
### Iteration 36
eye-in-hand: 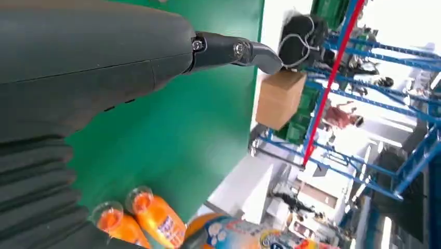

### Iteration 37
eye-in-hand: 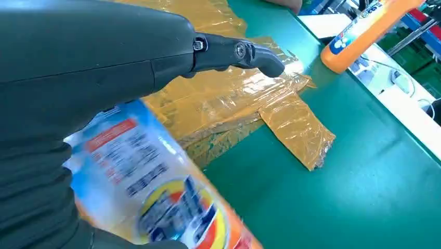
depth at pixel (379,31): 0.495 meters
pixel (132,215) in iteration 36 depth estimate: 0.468 meters
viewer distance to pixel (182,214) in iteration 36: 0.684 meters
